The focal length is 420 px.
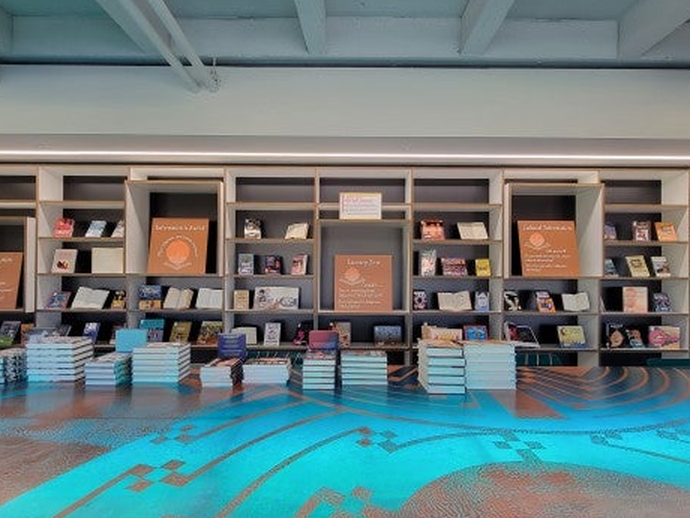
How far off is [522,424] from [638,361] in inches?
154

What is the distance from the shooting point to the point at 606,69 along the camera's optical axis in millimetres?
3502

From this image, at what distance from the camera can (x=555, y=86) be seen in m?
3.51

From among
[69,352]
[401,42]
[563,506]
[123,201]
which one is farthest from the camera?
[123,201]

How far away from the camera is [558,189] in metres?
4.60

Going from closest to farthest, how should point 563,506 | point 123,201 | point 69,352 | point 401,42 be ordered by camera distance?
point 563,506 → point 69,352 → point 401,42 → point 123,201

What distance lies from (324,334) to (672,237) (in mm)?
4238

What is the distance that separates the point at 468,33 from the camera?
3.00 m

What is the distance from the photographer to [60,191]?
480cm

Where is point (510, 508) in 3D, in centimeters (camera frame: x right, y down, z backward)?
(45, 67, -112)

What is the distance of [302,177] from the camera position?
488 cm

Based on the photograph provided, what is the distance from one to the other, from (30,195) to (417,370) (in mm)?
5009

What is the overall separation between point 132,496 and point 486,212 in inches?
176

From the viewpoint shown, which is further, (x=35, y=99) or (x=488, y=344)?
(x=35, y=99)

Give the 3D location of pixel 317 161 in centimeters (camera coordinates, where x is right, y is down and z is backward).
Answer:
(-29, -101, -445)

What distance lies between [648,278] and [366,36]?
3807 millimetres

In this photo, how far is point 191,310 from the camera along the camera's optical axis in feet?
15.0

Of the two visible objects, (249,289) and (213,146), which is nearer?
(213,146)

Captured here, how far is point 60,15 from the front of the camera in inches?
130

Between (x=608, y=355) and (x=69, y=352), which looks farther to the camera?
(x=608, y=355)

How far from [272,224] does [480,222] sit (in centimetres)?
238

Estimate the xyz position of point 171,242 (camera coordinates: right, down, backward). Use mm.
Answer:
(-1889, -173, -4609)

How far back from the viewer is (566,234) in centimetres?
460
